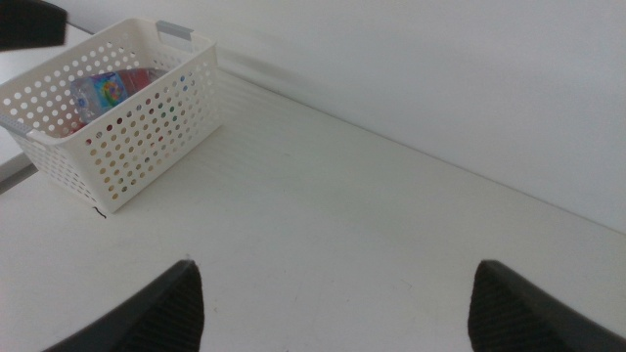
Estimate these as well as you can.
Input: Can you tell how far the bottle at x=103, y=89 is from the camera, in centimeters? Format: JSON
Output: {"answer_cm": 63}
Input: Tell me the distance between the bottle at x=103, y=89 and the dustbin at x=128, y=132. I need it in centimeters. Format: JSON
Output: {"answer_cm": 13}
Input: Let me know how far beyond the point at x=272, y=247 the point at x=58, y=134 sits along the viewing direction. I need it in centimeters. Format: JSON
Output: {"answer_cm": 12}
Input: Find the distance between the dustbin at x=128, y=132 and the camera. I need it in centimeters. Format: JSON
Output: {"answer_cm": 55}
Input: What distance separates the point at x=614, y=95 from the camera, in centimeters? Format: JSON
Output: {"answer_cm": 45}
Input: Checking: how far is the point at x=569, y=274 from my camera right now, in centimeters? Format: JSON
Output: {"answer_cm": 50}
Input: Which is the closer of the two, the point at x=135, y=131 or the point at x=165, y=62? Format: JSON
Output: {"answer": "point at x=135, y=131"}
